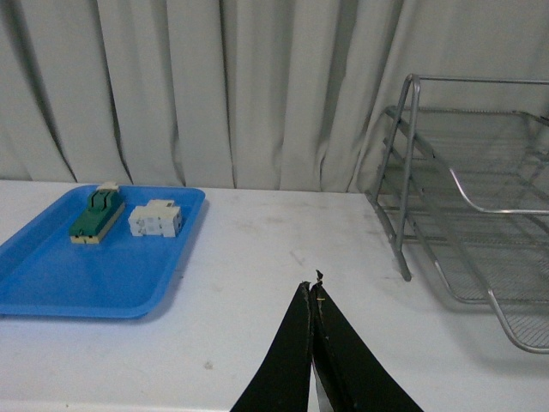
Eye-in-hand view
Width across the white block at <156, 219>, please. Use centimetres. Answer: Approximately 8.2 centimetres.
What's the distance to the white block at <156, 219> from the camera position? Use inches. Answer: Approximately 21.9 inches.
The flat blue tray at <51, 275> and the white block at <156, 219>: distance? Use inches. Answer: Approximately 6.5 inches.
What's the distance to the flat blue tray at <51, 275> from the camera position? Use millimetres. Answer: Approximately 488 millimetres.
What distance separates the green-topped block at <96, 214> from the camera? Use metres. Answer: Approximately 0.571 metres.
